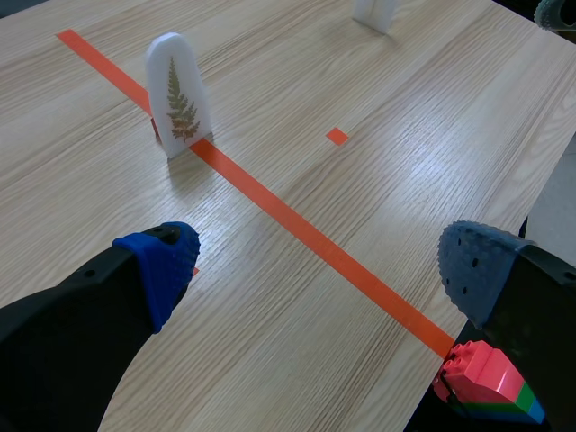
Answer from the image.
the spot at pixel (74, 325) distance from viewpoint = 3 inches
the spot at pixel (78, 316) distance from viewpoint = 3 inches
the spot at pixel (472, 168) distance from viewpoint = 15 inches
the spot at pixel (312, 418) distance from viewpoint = 10 inches
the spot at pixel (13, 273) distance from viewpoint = 11 inches
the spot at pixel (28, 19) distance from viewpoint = 17 inches
